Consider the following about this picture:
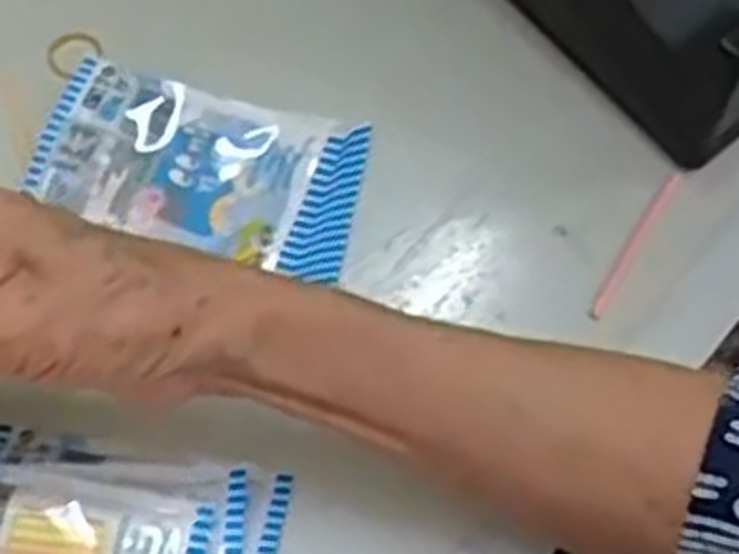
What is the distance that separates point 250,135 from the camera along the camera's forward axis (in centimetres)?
47.6

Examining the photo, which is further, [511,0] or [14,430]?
[511,0]

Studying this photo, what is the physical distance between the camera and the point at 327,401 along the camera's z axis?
15.22 inches

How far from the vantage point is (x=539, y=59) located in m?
0.500

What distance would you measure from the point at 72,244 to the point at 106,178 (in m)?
0.104

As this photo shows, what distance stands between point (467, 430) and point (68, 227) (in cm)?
12.9

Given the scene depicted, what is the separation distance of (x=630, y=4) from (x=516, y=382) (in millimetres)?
147

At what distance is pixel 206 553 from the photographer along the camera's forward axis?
414 millimetres

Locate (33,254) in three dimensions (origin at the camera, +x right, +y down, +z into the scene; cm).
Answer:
(-9.4, -0.6, 36.4)

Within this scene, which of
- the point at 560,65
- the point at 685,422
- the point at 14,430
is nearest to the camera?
the point at 685,422

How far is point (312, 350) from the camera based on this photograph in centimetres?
38.3

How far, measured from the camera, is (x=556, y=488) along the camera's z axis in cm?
38.4

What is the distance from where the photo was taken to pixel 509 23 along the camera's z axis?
1.650 ft

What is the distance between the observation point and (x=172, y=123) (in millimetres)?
472

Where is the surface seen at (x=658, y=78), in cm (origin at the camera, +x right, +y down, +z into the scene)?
(10.1, -6.9, 45.3)

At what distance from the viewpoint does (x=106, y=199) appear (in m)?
0.461

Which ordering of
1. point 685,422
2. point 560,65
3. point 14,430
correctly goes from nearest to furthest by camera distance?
point 685,422
point 14,430
point 560,65

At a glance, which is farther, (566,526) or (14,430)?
(14,430)

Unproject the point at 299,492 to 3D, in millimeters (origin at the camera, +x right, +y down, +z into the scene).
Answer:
(-23, 72, 438)

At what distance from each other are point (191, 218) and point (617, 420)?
173 mm

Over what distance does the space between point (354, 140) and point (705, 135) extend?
125mm

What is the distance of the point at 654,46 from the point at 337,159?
0.118m
